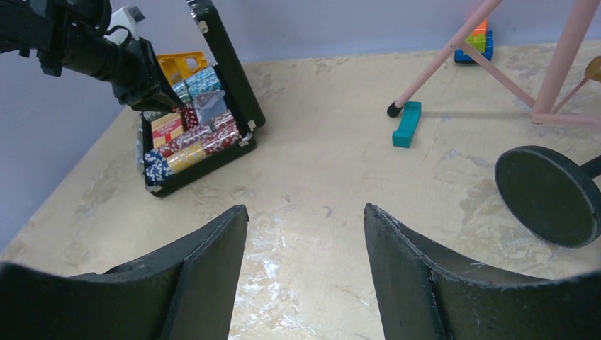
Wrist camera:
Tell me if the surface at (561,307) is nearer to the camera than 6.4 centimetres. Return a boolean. true
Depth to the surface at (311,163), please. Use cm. The distance from the camera to the surface at (311,163) is 49.8 centimetres.
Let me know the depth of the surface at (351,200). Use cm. The camera sees the surface at (351,200) at a depth of 43.7 centimetres.
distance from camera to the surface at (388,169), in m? In this image, the depth of the surface at (388,169) is roughly 0.450 metres.
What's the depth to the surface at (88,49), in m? The surface at (88,49) lies at roughly 0.399 metres from the camera.
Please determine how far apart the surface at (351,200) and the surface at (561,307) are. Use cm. From the surface at (351,200) to the surface at (561,307) it is 39.9 centimetres.
